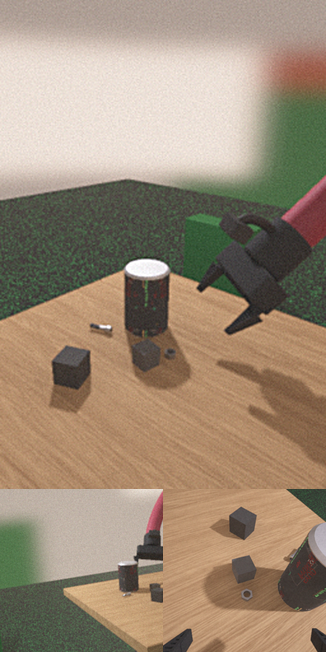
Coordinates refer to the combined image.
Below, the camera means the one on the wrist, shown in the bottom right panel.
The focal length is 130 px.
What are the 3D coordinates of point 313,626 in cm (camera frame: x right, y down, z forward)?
(10.3, 8.3, 18.2)

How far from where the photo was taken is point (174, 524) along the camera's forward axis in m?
0.270

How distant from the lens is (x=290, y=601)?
181mm

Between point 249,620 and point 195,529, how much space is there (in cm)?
20.4

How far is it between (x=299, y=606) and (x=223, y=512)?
0.257 m

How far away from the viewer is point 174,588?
0.654ft

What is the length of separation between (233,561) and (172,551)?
115 mm

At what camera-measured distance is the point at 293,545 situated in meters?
0.268

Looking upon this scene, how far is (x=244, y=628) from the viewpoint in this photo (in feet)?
0.571

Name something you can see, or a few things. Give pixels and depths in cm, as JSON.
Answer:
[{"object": "nut", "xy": [247, 592], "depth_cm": 19.9}, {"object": "cube", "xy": [242, 523], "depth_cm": 23.4}, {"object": "block", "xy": [243, 569], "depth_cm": 19.2}, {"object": "can", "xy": [323, 567], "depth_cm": 11.1}]

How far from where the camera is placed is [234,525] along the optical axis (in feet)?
0.828

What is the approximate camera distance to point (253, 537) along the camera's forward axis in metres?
0.270

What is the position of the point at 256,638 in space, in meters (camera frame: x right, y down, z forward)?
(0.016, 0.092, 0.168)

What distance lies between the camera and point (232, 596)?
0.650 ft
